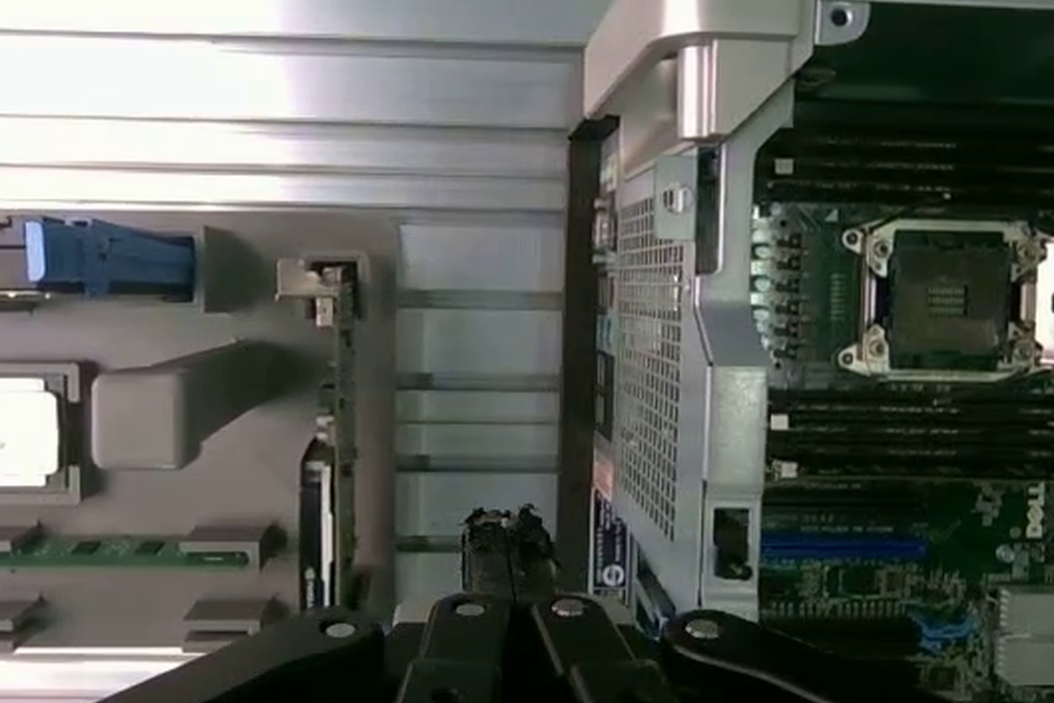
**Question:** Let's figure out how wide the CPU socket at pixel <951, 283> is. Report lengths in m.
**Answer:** 0.082 meters

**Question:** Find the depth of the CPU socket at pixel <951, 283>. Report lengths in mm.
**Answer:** 364 millimeters

